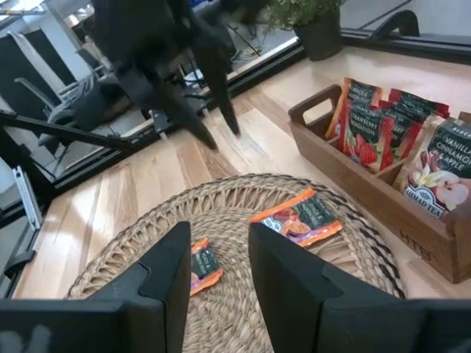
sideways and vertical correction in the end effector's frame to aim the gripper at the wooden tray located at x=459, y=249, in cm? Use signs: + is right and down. [+16, +6]
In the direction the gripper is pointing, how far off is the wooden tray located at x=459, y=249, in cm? 7
